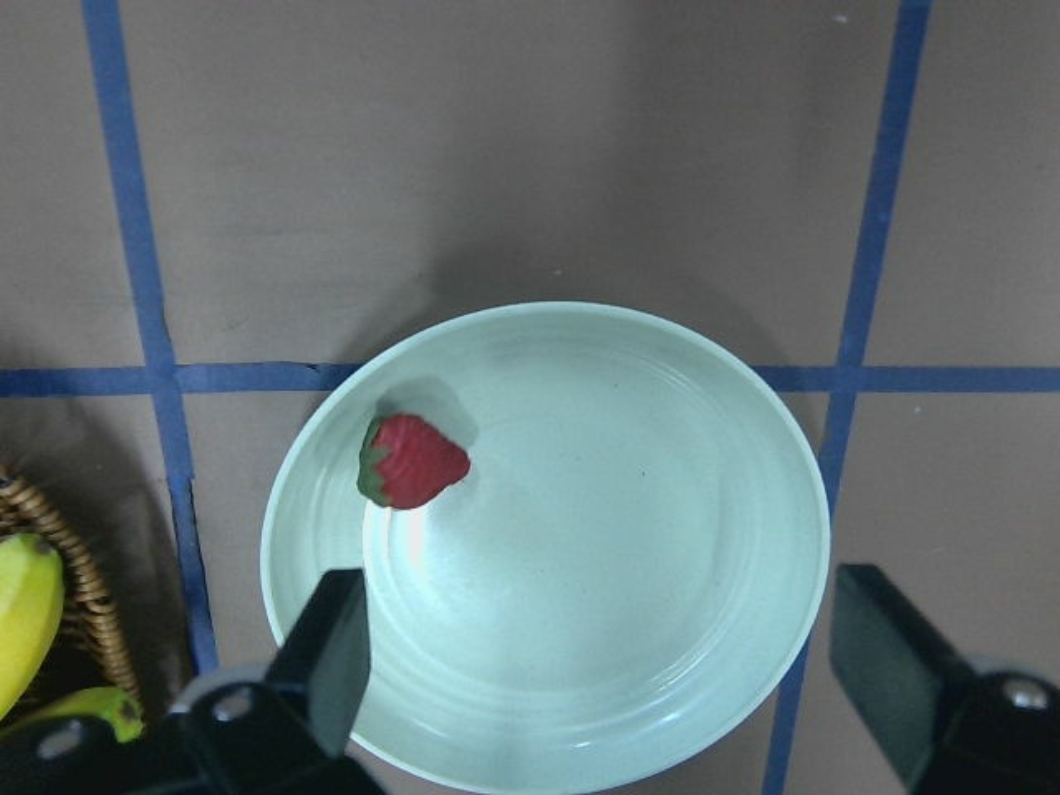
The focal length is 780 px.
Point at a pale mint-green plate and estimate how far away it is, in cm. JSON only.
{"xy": [598, 600], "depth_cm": 29.6}
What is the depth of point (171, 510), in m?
0.28
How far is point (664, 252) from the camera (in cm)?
25.7
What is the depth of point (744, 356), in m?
0.27
